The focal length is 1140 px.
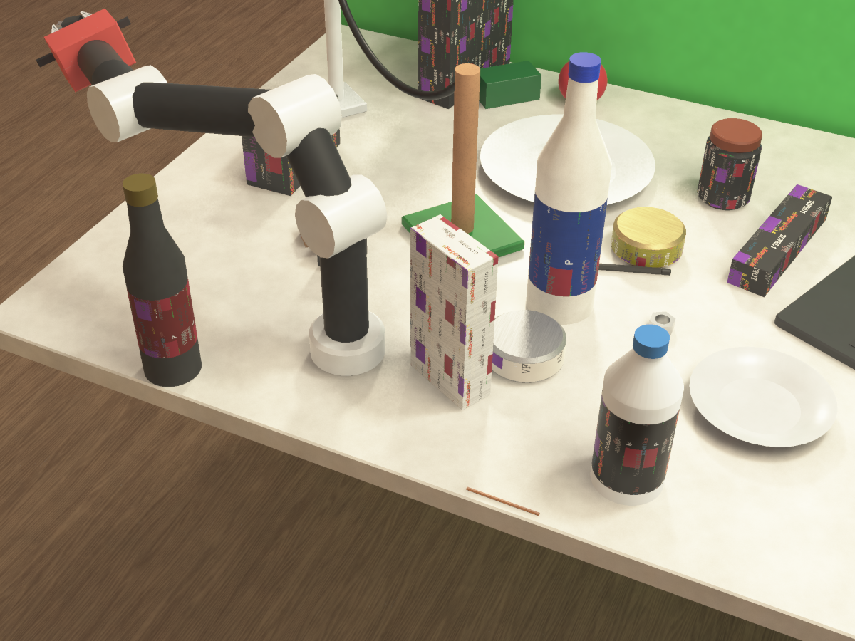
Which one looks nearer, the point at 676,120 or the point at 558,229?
the point at 558,229

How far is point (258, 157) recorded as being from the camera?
4.700 ft

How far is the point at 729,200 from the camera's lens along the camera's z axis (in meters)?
1.417

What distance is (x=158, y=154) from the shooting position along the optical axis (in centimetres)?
293.2

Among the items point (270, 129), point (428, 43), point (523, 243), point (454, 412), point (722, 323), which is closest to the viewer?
point (270, 129)

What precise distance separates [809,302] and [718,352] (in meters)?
0.153

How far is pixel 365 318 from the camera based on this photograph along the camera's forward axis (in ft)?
3.870

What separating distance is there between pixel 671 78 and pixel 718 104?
0.077 meters

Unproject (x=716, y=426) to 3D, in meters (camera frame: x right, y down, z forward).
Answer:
(0.281, 0.104, 1.115)

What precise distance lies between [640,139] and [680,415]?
0.503 meters

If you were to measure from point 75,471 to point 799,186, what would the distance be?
1.371 meters

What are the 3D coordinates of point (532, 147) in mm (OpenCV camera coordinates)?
(141, -233, 1538)

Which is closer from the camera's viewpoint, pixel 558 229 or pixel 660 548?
pixel 660 548

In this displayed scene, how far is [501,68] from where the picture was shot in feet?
5.357

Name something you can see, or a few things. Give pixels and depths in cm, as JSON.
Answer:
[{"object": "can", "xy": [648, 237], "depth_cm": 132.9}]

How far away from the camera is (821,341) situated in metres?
1.225

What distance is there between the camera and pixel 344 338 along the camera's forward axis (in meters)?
1.179

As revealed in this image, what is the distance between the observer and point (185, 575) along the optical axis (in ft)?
6.301
